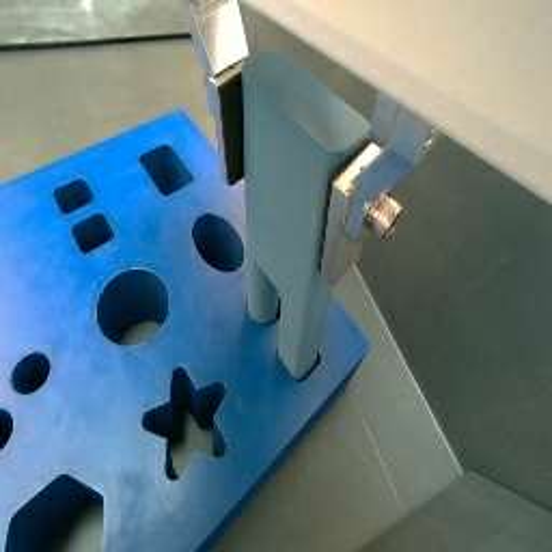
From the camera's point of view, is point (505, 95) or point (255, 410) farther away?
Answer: point (255, 410)
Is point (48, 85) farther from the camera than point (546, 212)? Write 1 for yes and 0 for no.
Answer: 1
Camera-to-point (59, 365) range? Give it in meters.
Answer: 0.191
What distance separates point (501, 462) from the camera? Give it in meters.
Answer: 0.223
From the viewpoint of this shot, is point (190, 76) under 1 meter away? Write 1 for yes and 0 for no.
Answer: 1
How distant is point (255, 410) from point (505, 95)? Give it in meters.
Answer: 0.166
